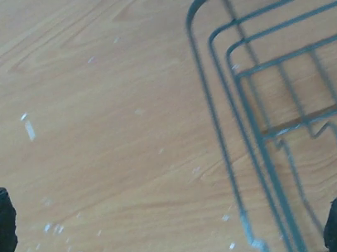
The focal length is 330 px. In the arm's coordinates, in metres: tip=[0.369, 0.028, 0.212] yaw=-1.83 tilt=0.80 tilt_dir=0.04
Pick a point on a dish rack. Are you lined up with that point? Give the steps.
Dish rack: at (300, 55)
Going straight down, the gripper lands at: (240, 190)
Offset right in the picture ≈ 0.061 m
Offset up in the picture ≈ 0.118 m
Picture right, in the arm's axes = (cos(yaw), sin(yaw)) = (cos(-1.83), sin(-1.83)) = (-0.256, -0.967)
Picture up, in the arm's axes = (-sin(yaw), cos(yaw)) = (0.967, -0.256)
Move = offset right × picture right + offset up × picture up = 0.061 × (-0.256, -0.967) + 0.118 × (0.967, -0.256) = (0.098, -0.089) m
Goal = tip + move = (0.369, 0.028) + (0.098, -0.089) = (0.467, -0.061) m
Length of the move = √(0.098² + (-0.089)²) = 0.132 m
Lined up (within 0.02 m)? 0.132 ≥ 0.02, so no
